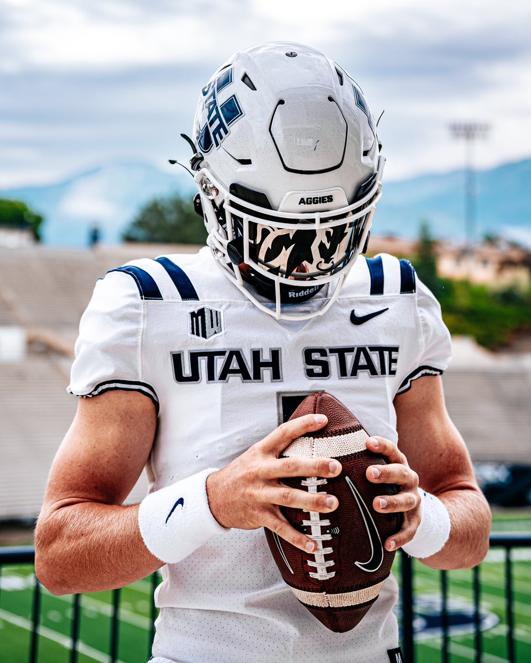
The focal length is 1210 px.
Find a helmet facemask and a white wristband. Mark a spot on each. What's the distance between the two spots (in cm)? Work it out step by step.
Helmet facemask: at (287, 243), depth ≈ 148.0 cm
White wristband: at (178, 518), depth ≈ 138.8 cm
Difference in the image plane ≈ 34.6 cm
Depth difference = 148.0 - 138.8 = 9.2 cm
Total distance = √(difference in the image plane² + depth difference²) = √(34.6² + 9.2²) = 35.8 cm
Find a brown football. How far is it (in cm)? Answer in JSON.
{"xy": [341, 528], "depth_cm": 134.2}
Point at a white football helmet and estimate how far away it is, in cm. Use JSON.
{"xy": [286, 173], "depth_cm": 146.8}
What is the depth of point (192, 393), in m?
1.475
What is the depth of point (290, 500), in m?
1.296
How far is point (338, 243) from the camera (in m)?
1.494
